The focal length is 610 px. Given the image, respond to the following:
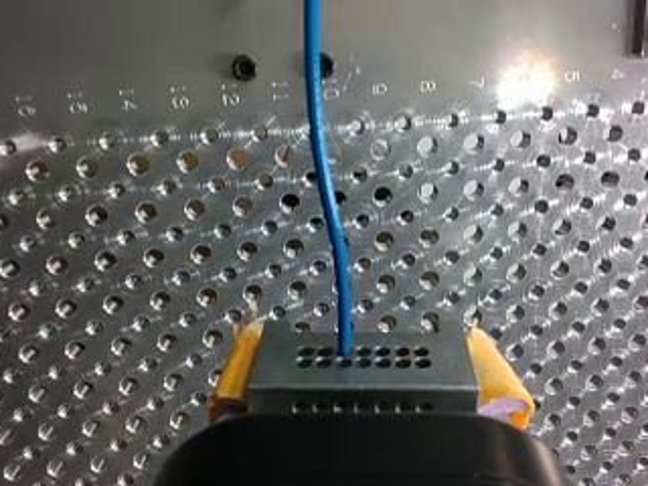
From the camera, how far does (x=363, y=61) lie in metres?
0.247

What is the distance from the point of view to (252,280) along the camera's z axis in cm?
27.1

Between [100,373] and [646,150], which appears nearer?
[646,150]

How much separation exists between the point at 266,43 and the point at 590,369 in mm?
212

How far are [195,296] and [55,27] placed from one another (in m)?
0.119

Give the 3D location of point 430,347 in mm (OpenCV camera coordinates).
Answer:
(20, 19, 111)

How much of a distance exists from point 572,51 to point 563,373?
0.149 metres

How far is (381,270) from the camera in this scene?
0.892ft

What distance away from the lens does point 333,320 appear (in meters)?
0.279

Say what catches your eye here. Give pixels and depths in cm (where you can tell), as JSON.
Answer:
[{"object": "black connector", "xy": [363, 363], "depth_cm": 10.8}, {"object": "blue cable", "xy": [325, 183]}]

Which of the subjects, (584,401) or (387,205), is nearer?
(387,205)

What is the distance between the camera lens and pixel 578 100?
0.254 m

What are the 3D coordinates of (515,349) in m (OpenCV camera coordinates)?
(0.093, 0.051, 0.290)

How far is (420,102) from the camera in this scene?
0.827 ft

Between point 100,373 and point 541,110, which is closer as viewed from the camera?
point 541,110

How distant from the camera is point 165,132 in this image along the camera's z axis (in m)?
0.253

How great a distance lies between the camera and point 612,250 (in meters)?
0.273

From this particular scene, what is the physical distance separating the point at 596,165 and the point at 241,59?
156 millimetres
